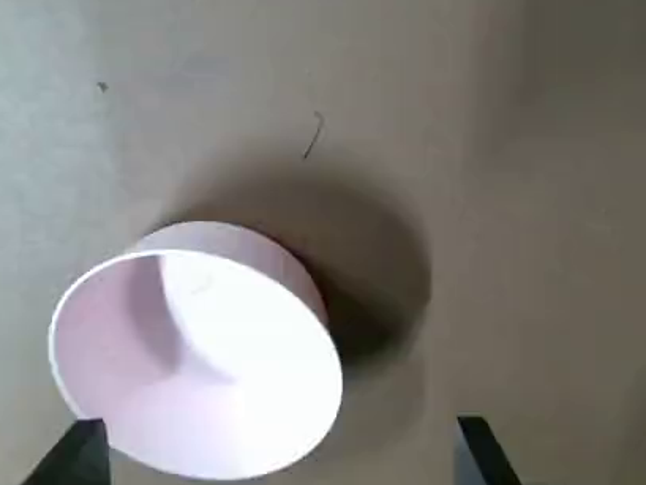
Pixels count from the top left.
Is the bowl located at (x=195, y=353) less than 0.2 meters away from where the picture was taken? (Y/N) N
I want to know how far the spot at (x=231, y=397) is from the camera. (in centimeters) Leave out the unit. 30.9
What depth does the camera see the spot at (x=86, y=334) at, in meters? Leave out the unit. 0.268
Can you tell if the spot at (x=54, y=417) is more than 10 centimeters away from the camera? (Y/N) Y
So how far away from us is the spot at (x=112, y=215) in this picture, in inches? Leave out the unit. 10.6
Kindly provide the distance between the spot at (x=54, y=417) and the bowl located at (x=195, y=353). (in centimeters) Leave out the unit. 10.1
